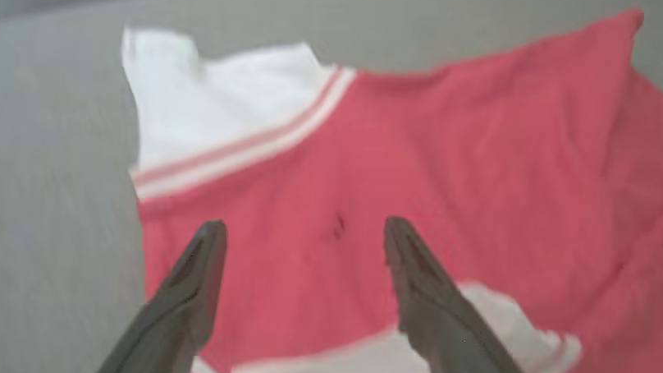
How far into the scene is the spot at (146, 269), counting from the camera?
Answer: ~178 millimeters
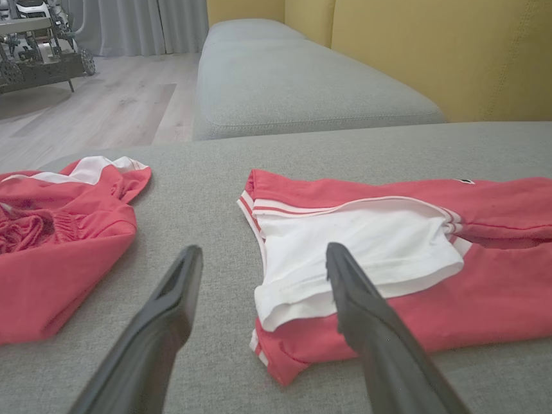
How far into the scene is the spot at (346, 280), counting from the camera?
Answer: ~89 millimeters
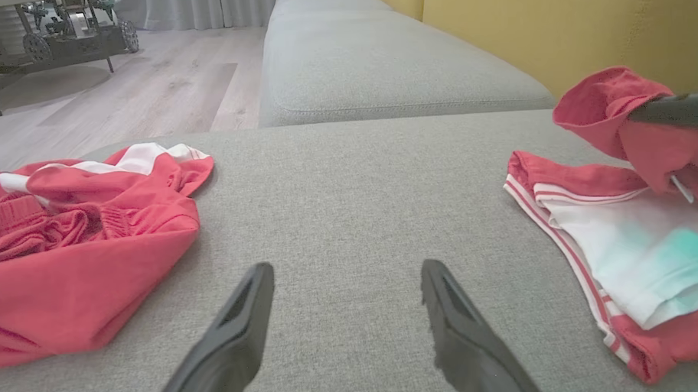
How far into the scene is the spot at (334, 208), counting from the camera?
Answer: ~294 millimeters
